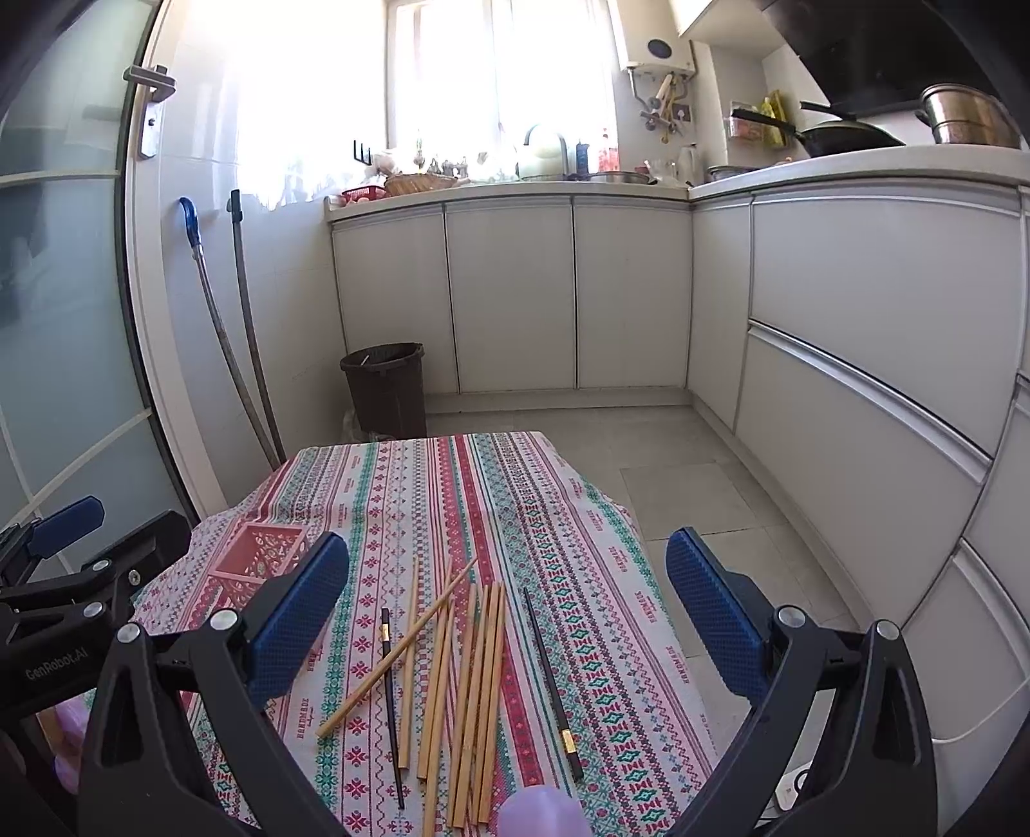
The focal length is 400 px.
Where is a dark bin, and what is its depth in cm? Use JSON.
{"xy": [384, 376], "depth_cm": 106.1}
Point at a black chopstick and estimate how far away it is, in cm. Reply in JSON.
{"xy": [548, 672], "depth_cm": 27.5}
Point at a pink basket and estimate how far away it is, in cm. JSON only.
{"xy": [262, 550], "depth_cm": 30.4}
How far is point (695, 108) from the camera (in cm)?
121.2
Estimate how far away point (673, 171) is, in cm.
130.1
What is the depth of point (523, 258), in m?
1.167
